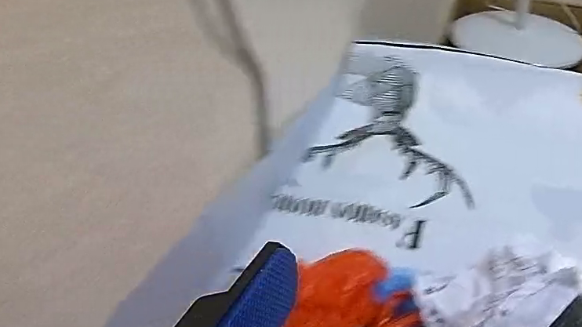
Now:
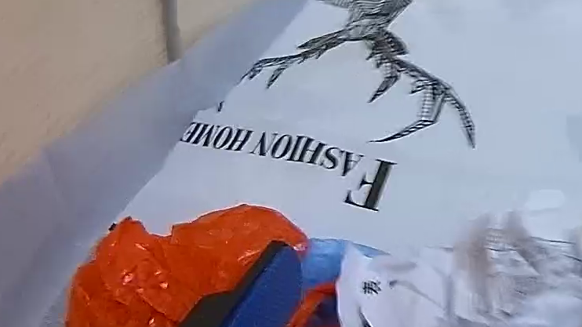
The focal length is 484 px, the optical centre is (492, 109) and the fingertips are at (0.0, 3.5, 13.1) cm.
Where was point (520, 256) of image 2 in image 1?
[513, 266]
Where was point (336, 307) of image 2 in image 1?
[413, 302]
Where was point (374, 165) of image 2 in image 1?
[413, 222]
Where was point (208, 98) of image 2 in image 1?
[282, 176]
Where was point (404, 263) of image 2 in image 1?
[448, 276]
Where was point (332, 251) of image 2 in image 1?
[401, 273]
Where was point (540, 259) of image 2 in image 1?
[523, 268]
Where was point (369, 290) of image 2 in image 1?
[428, 292]
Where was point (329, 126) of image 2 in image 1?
[378, 197]
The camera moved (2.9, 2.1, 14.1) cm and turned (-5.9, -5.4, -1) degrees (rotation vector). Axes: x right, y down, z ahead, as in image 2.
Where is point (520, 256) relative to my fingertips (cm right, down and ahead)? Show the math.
Match in image 1: (513, 266)
Lens distortion: too large to triangulate
Estimated depth ~ 13.9 cm
Right of the camera ~ 0.8 cm
Down from the camera ~ 4.4 cm
Offset = (right, down, depth) - fingertips = (0.8, 4.4, 13.9) - (0.0, 3.5, 13.1) = (0.8, 0.9, 0.8) cm
Would the fingertips close on that exact spot? maybe
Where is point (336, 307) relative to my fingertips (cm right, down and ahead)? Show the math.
Match in image 1: (413, 302)
Lens distortion: large, but it mostly cancels out here
Corrected for the turn = (413, 302) rotated by (5.9, 5.4, 1) degrees = (458, 244)
Shift in x = 458 - 336 = 122 px
Pixels from centre = 458 - 492 = -34 px
Depth = (focal length * move right - pixels from centre * move ahead) / shift = (484 * 2.9 - (-34) * 14.1) / 122 = (1403.6 - (-479.4)) / 122 = 1883 / 122 = 15.4 cm
Right of the camera ~ -5.5 cm
Down from the camera ~ 7.0 cm
Offset = (right, down, depth) - fingertips = (-5.5, 7.0, 15.4) - (0.0, 3.5, 13.1) = (-5.5, 3.5, 2.3) cm
Would the fingertips close on that exact spot? no
